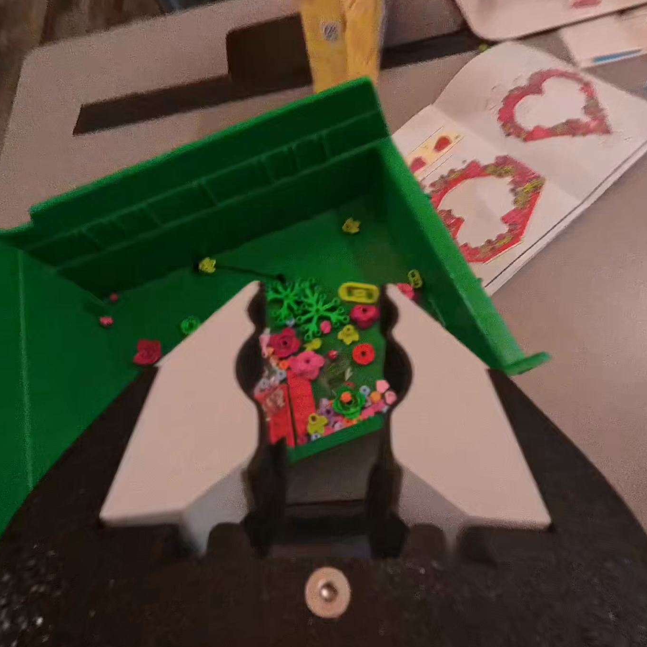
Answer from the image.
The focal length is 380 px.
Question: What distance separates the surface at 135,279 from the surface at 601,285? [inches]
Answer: 14.7 inches.

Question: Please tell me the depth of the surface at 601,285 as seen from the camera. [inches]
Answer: 11.2 inches.

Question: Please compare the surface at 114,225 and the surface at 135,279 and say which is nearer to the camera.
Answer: The surface at 114,225.

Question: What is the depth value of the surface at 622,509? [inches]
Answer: 2.5 inches.

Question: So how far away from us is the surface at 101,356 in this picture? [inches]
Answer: 12.2 inches.

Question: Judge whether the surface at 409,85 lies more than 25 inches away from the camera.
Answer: No.

